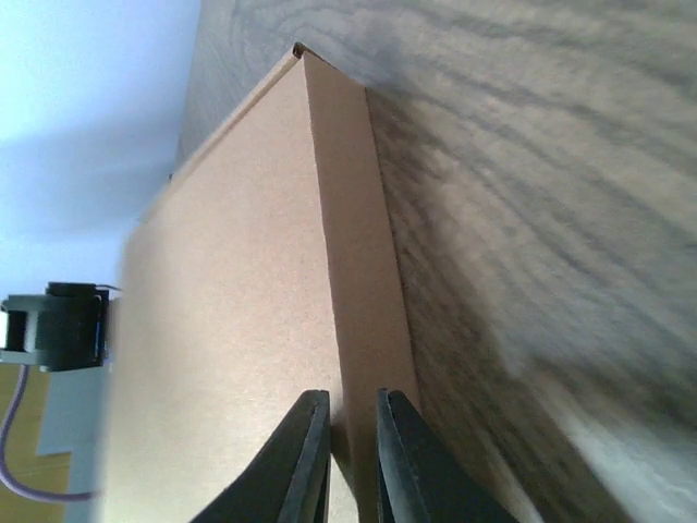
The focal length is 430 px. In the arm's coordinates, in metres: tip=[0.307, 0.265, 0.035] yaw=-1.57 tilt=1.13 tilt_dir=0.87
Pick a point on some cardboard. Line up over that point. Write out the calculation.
Cardboard: pixel (263, 296)
Where the gripper would land: (353, 414)
Error right in the picture ≈ -0.045 m
Error up in the picture ≈ 0.030 m
Picture right, in the arm's axes = (cos(yaw), sin(yaw)) = (cos(-1.57), sin(-1.57)) = (0.001, -1.000)
Picture up, in the arm's axes = (-sin(yaw), cos(yaw)) = (1.000, 0.001)
Move = error right × picture right + error up × picture up = -0.045 × (0.001, -1.000) + 0.030 × (1.000, 0.001) = (0.030, 0.045) m
New position = tip + move = (0.307, 0.265) + (0.030, 0.045) = (0.337, 0.310) m
Length of the move = √(0.030² + 0.045²) = 0.054 m
Lined up to begin with (within 0.02 m)? 0.054 ≥ 0.02, so no
